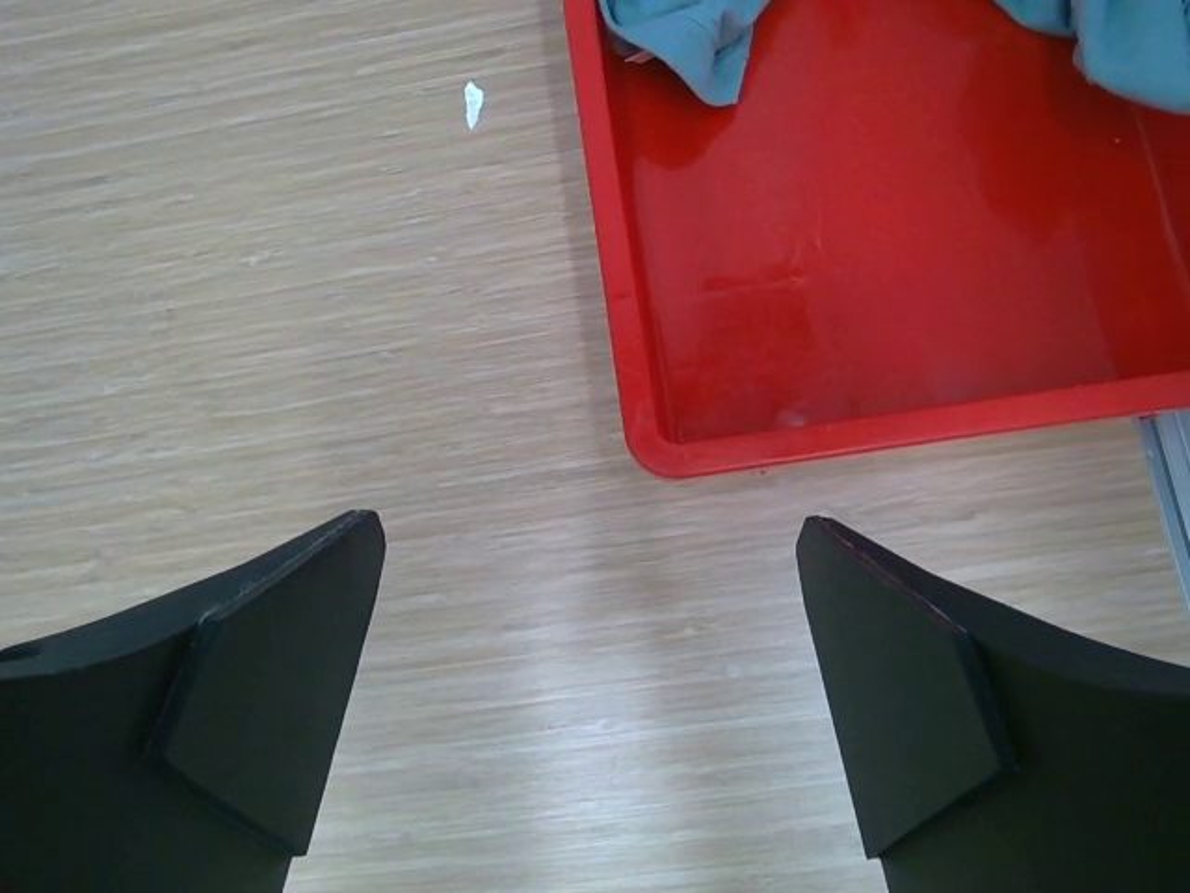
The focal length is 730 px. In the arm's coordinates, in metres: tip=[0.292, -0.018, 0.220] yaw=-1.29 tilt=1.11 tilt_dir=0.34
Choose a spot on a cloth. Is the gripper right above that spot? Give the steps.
Cloth: at (700, 38)
Spot straight below the gripper: (642, 583)
Offset right in the image ≈ 0.032 m
Offset up in the image ≈ 0.251 m
Image right, in the arm's axes = (cos(yaw), sin(yaw)) = (cos(-1.29), sin(-1.29)) = (0.277, -0.961)
Image up, in the arm's axes = (-sin(yaw), cos(yaw)) = (0.961, 0.277)
Move = offset right × image right + offset up × image up = 0.032 × (0.277, -0.961) + 0.251 × (0.961, 0.277) = (0.250, 0.039) m
Goal = tip + move = (0.292, -0.018) + (0.250, 0.039) = (0.542, 0.021) m
Length of the move = √(0.250² + 0.039²) = 0.253 m
Lined up (within 0.02 m)? 0.253 ≥ 0.02, so no
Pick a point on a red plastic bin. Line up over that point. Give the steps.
Red plastic bin: at (923, 242)
Spot straight below the gripper: (642, 583)
Offset right in the image ≈ 0.142 m
Offset up in the image ≈ 0.168 m
Image right, in the arm's axes = (cos(yaw), sin(yaw)) = (cos(-1.29), sin(-1.29)) = (0.277, -0.961)
Image up, in the arm's axes = (-sin(yaw), cos(yaw)) = (0.961, 0.277)
Move = offset right × image right + offset up × image up = 0.142 × (0.277, -0.961) + 0.168 × (0.961, 0.277) = (0.201, -0.090) m
Goal = tip + move = (0.292, -0.018) + (0.201, -0.090) = (0.493, -0.108) m
Length of the move = √(0.201² + (-0.090)²) = 0.220 m
Lined up already (within 0.02 m)? 0.220 ≥ 0.02, so no
